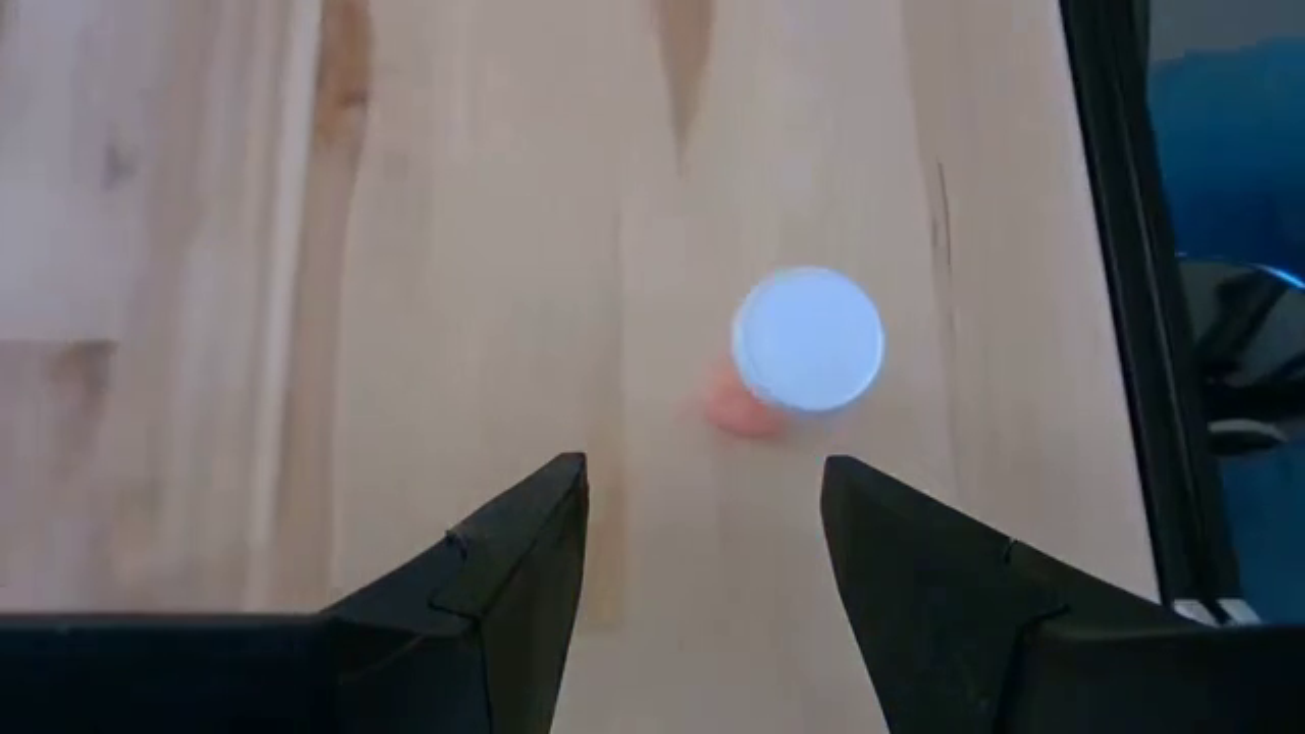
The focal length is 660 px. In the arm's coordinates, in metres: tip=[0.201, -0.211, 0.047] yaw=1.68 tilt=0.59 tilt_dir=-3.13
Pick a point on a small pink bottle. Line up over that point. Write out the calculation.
Small pink bottle: pixel (786, 368)
Going straight down, the gripper lands at: (679, 504)
Error right in the image ≈ 0.012 m
Error up in the image ≈ 0.021 m
Image right, in the arm's axes = (cos(yaw), sin(yaw)) = (cos(1.68), sin(1.68)) = (-0.109, 0.994)
Image up, in the arm's axes = (-sin(yaw), cos(yaw)) = (-0.994, -0.109)
Move = error right · image right + error up · image up = 0.012 · (-0.109, 0.994) + 0.021 · (-0.994, -0.109) = (-0.022, 0.010) m
Target = tip + move = (0.201, -0.211) + (-0.022, 0.010) = (0.179, -0.201) m
Distance to move = √((-0.022)² + 0.010²) = 0.024 m
Lined up before the move (within 0.02 m)? 0.024 ≥ 0.02, so no
